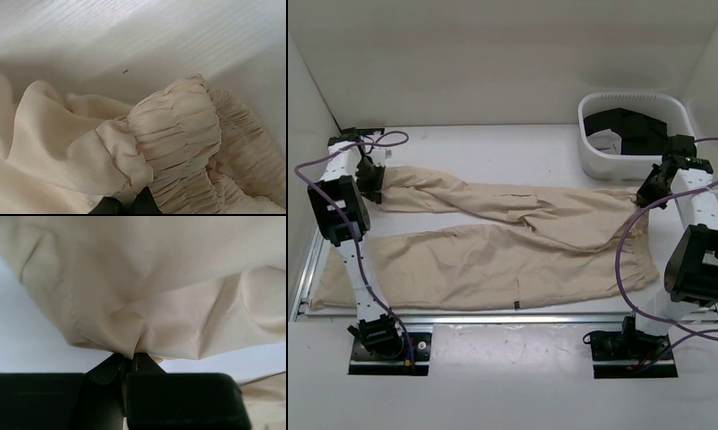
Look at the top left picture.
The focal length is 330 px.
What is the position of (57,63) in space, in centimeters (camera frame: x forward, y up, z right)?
(25.5, 3.2, -6.4)

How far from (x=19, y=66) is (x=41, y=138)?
0.119 metres

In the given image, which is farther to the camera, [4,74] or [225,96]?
[4,74]

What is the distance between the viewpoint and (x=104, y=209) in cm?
10.3

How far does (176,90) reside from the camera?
0.155 m

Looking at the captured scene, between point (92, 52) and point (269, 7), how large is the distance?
12.1cm

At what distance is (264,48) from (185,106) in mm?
100

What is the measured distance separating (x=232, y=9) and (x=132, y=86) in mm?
86

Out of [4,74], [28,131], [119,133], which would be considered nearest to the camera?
[119,133]

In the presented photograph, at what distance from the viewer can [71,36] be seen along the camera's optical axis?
24.5cm

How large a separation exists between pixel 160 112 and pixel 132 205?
54 millimetres

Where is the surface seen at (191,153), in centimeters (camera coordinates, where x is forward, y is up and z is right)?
(15.2, -2.2, 2.2)

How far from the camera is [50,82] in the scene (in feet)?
0.859

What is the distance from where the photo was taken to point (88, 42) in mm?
243

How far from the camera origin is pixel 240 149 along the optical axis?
23.4 cm

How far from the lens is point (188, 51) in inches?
9.08

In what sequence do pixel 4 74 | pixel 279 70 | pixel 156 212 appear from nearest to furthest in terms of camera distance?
1. pixel 156 212
2. pixel 279 70
3. pixel 4 74

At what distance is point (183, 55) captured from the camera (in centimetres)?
23.2

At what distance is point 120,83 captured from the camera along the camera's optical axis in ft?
0.819

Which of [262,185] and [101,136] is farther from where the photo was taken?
[262,185]

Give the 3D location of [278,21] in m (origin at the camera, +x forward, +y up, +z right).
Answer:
(0.212, 0.053, 0.085)

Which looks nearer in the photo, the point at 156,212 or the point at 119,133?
the point at 156,212

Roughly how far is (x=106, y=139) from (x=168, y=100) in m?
0.034
